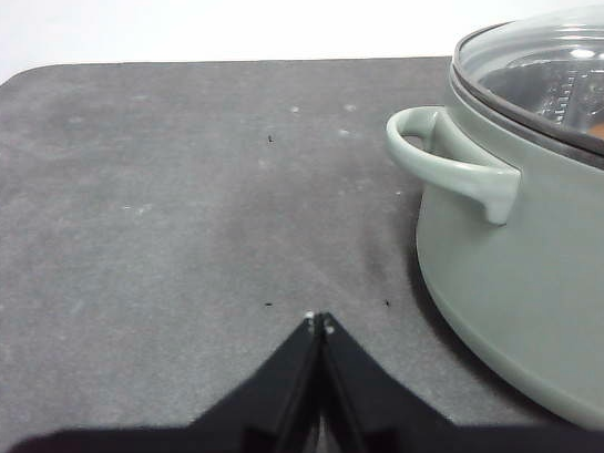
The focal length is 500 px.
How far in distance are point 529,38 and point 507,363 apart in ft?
0.634

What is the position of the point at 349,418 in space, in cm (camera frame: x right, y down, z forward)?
(0.8, 3.1, 8.2)

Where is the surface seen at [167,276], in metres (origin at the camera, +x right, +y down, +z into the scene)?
(-0.086, 0.032, 0.328)

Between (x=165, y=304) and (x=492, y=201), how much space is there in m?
0.199

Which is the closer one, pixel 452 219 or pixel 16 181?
pixel 452 219

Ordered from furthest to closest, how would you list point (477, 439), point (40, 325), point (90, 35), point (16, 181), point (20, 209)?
1. point (90, 35)
2. point (16, 181)
3. point (20, 209)
4. point (40, 325)
5. point (477, 439)

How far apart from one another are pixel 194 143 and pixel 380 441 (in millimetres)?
460

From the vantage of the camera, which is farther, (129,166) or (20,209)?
(129,166)

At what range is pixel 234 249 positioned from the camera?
350mm

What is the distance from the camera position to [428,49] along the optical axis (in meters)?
0.746

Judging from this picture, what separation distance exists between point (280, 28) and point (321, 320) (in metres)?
0.660

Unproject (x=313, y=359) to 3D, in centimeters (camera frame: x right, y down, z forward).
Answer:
(0.2, 2.8, 10.5)

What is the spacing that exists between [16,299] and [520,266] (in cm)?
28.4

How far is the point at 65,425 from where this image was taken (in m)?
0.238

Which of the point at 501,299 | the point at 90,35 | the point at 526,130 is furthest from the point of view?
the point at 90,35

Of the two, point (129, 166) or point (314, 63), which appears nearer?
point (129, 166)

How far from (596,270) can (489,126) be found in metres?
0.068

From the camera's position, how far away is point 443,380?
0.255 metres

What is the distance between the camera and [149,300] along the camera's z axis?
1.013ft

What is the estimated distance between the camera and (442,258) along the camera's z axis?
256mm

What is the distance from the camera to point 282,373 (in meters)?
0.096

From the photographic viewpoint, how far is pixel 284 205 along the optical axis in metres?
0.398

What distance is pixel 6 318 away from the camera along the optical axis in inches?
11.71
